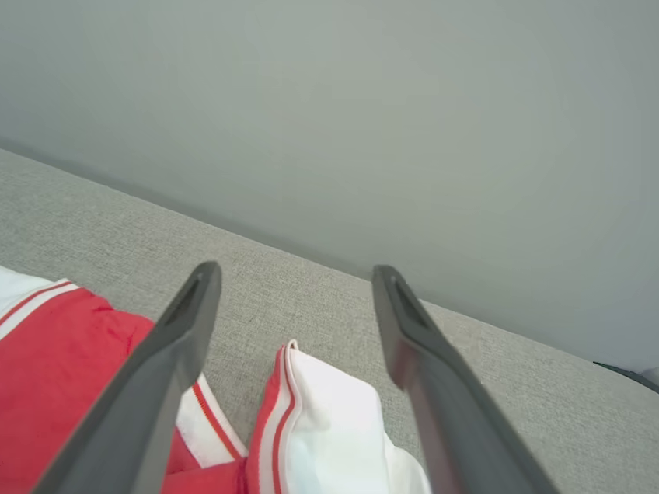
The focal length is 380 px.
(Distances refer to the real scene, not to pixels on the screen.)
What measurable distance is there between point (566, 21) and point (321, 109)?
207mm

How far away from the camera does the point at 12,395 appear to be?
0.163 m

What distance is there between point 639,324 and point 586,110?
0.879ft

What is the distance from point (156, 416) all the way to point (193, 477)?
0.124 m

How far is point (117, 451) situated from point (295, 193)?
42.2cm

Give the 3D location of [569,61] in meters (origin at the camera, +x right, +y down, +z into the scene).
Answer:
(0.184, -0.143, 0.309)

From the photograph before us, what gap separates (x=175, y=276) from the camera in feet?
0.813

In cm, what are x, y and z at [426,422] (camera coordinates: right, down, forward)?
(1.8, 3.3, 7.4)

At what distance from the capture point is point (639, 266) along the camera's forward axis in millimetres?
408

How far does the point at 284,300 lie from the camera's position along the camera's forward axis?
26.1 cm

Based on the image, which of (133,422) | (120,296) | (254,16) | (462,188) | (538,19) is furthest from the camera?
(462,188)

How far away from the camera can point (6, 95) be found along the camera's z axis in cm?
50.0

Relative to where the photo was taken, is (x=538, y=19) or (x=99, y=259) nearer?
(x=99, y=259)

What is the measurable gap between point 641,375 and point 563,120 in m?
0.368

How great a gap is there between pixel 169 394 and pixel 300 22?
35.4 centimetres

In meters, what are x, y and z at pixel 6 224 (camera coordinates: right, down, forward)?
(-0.223, -0.015, 0.234)

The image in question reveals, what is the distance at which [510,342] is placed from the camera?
1.009 ft

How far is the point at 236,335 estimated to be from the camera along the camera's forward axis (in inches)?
9.00

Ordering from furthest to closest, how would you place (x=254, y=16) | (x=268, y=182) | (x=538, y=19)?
(x=268, y=182)
(x=254, y=16)
(x=538, y=19)

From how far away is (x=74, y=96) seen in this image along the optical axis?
46.5 cm

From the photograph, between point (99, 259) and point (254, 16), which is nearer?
point (99, 259)

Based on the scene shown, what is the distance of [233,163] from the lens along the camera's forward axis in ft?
1.513

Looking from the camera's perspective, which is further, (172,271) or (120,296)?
(172,271)
